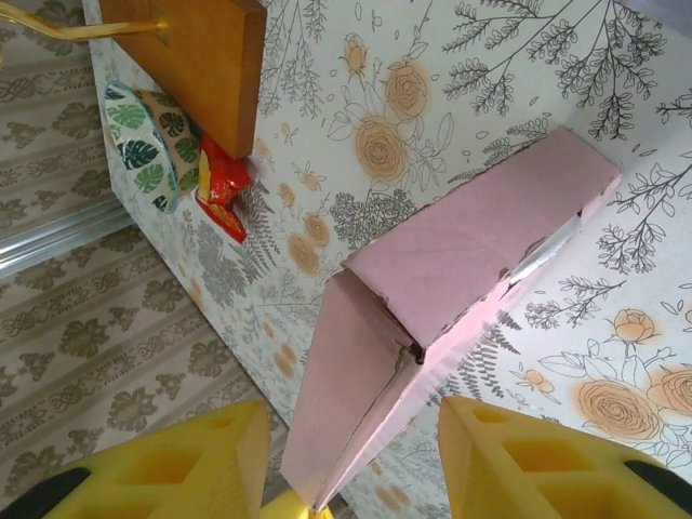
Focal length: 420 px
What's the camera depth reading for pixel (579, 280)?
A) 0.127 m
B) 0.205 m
B)
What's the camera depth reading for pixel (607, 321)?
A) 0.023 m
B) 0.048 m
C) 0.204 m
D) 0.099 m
C)
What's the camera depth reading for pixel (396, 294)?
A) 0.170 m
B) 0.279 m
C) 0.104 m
C)
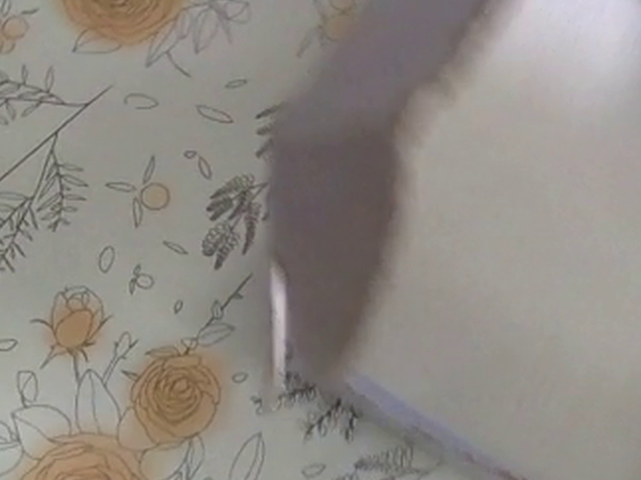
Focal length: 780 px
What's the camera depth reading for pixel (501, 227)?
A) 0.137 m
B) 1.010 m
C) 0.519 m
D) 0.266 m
D)
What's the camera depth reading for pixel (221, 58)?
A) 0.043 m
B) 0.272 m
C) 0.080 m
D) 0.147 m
B)
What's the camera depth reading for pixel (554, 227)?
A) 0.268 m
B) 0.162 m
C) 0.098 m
A)
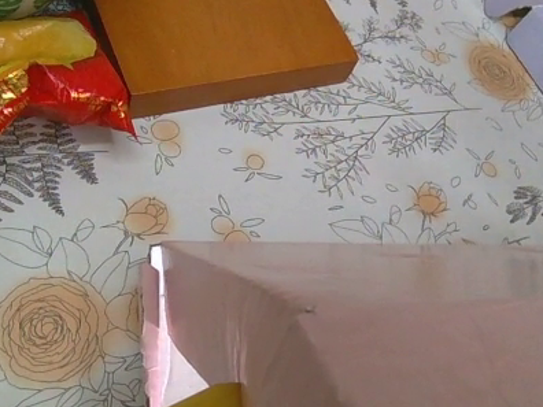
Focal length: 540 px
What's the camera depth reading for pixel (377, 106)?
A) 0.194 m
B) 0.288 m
B)
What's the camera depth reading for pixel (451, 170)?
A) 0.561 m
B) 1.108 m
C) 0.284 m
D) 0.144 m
C)
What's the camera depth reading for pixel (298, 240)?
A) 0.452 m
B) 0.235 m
B)
